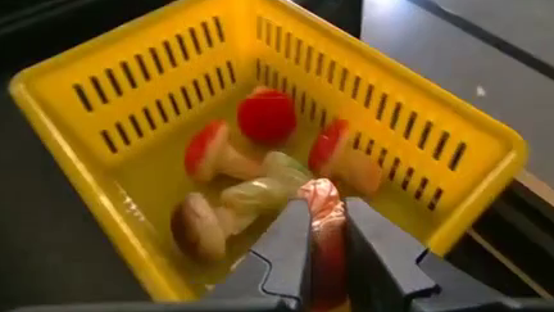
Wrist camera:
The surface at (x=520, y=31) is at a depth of 161.8 cm.
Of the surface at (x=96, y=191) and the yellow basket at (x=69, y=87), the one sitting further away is the yellow basket at (x=69, y=87).
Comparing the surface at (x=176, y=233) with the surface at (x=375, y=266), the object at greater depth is the surface at (x=176, y=233).
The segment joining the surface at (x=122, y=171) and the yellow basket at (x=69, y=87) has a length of 4.6 cm.
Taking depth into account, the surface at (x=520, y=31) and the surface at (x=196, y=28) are 180.6 cm apart.
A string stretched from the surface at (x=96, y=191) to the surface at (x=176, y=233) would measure 4.5 cm.
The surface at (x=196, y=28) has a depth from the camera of 19.7 cm.
